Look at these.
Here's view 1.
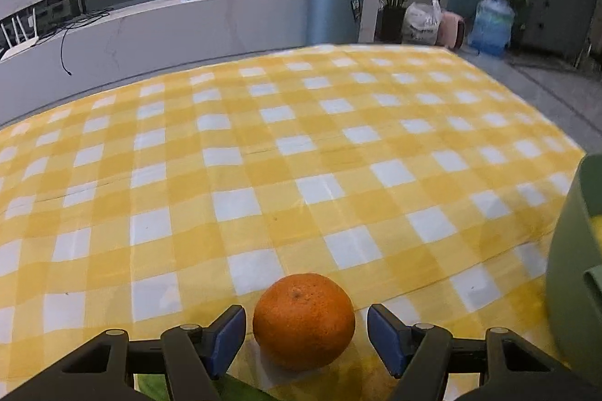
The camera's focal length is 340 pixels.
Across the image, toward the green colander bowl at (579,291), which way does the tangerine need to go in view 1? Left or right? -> right
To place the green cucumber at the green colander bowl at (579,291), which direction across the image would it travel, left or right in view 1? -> right
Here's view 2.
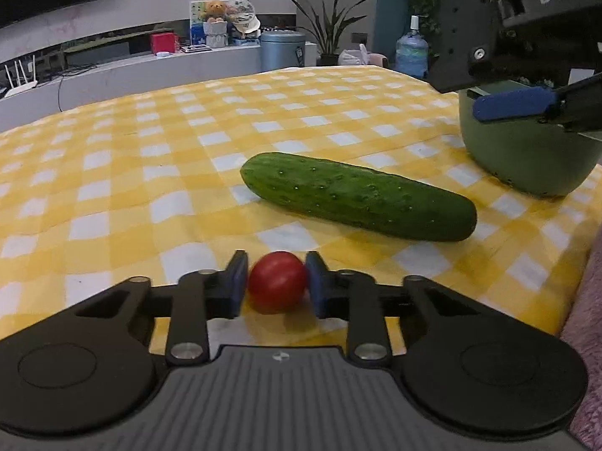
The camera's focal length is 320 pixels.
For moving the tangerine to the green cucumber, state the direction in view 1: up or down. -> down
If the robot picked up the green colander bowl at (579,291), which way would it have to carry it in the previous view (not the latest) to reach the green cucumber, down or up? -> down
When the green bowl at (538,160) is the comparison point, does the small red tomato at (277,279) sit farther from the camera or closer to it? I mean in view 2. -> closer
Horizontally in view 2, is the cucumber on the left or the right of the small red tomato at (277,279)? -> right
